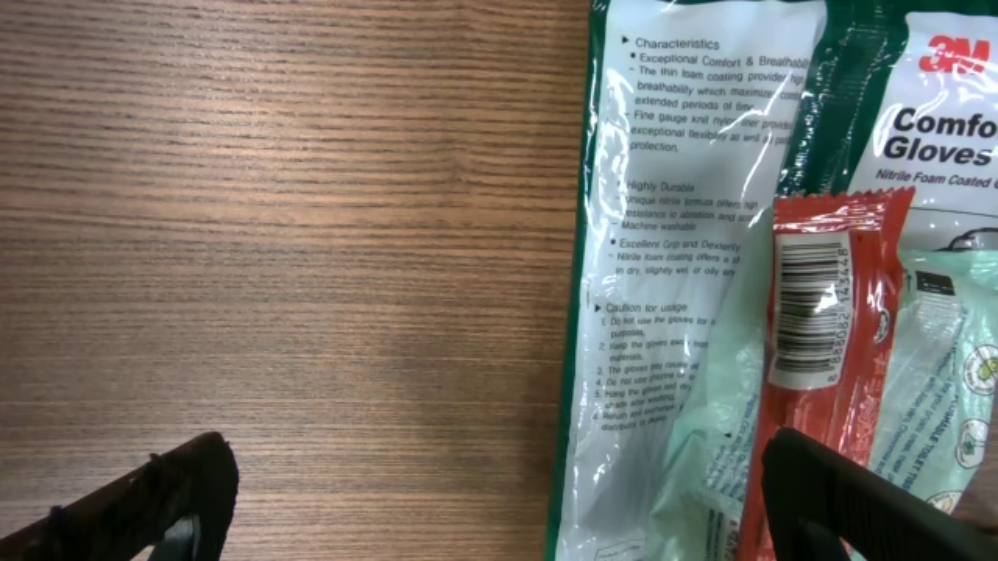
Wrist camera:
How would the fingertips need to move, in meters along the camera axes x right, y down, z forward, to reach the red pack? Give x, y, z.

(0.067, -0.043, 0.004)

In meters, how far is the package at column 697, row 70 from the fingertips along x, y and z, given camera axes x right, y down, z forward? Positive values mean it lies in that axis's positive direction from the fingertips.

(0.049, -0.086, 0.028)

